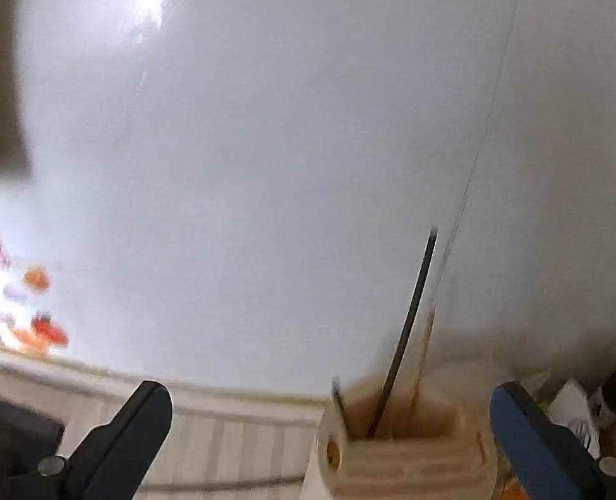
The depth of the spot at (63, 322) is 0.39 m.
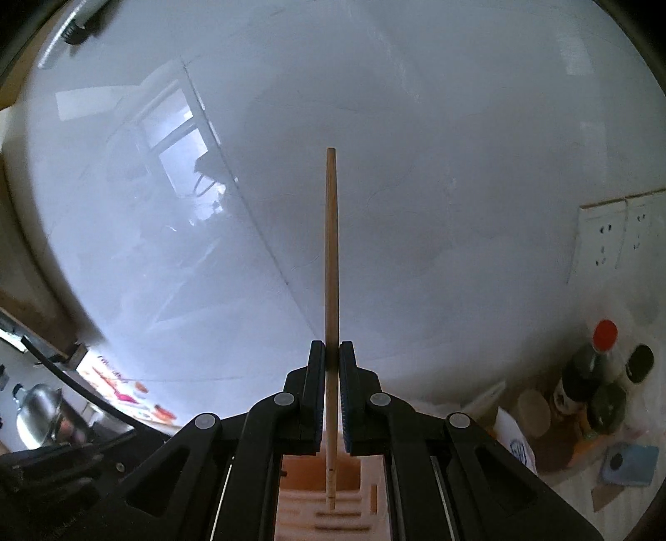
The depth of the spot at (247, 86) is 0.13 m.
